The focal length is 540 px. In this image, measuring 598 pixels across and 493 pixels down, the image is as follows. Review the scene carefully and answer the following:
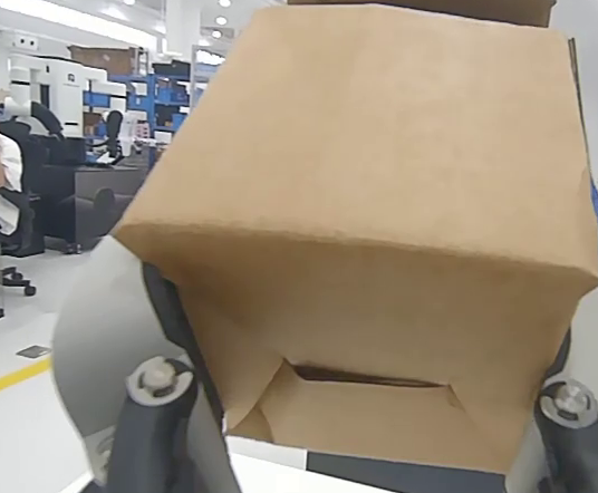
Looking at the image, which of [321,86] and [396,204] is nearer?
[396,204]

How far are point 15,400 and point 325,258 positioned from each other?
8.169 ft

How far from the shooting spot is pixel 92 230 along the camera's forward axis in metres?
4.751

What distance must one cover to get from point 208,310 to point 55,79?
494.0 cm

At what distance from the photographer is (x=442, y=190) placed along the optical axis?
93mm

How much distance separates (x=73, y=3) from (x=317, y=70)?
7.405 m

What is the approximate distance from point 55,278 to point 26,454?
7.534 feet

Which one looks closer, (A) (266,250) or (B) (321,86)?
(A) (266,250)

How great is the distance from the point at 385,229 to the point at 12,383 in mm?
2655

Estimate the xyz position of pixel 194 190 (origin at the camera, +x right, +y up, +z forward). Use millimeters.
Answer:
(-19, 10, 102)

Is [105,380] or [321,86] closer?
[105,380]

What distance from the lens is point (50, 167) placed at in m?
4.422

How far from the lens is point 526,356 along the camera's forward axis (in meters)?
0.093

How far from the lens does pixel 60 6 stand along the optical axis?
21.299 feet

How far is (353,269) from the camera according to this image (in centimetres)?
9.2

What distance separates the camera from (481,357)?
9.7 cm

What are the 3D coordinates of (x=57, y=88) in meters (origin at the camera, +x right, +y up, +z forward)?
(-1.891, 1.241, 4.491)

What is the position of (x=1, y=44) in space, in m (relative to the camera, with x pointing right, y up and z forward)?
(-3.278, 2.238, 6.349)

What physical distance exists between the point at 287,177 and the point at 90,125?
16.969ft

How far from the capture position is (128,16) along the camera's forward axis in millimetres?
6590

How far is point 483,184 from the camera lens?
93 millimetres
